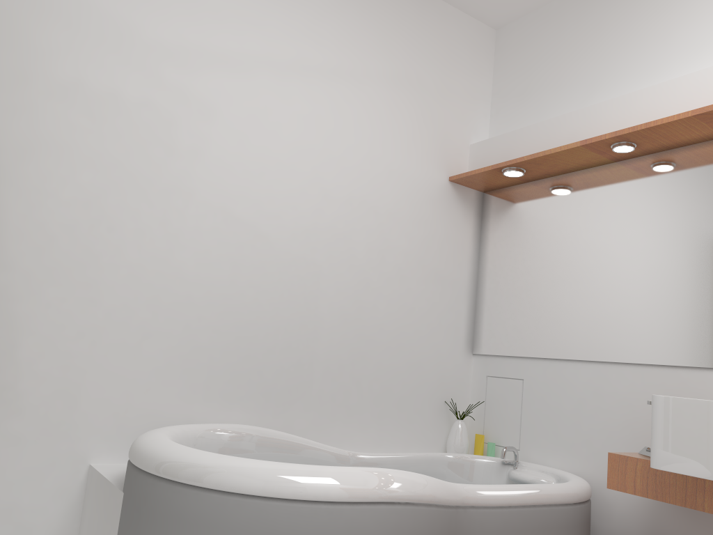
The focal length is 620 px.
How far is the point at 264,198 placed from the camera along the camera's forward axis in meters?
2.63

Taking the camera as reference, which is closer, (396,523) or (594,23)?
(396,523)

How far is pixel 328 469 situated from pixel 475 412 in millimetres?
1749

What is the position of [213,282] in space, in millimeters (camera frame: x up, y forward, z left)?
(-60, 2471, 573)

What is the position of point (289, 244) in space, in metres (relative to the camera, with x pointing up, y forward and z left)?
(0.10, 2.68, 0.29)

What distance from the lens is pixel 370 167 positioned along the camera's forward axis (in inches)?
117

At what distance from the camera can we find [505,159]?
313 centimetres

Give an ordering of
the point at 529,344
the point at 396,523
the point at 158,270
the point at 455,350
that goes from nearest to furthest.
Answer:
the point at 396,523 → the point at 158,270 → the point at 529,344 → the point at 455,350

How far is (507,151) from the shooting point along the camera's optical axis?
313 cm

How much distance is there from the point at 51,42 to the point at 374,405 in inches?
77.9

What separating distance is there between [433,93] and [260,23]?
100 centimetres

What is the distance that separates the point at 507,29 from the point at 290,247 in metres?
1.88

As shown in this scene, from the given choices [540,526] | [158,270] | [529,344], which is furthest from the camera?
[529,344]

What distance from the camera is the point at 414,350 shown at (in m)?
3.04

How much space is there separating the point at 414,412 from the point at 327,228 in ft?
3.28

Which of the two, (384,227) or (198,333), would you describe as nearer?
(198,333)

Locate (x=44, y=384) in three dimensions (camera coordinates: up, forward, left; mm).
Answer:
(-397, 2100, 1062)

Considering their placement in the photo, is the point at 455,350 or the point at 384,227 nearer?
the point at 384,227

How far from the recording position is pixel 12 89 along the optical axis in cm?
211

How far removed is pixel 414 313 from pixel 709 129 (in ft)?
4.85

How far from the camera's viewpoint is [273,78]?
270 centimetres

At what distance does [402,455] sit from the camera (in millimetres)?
2652

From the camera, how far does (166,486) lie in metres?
1.60
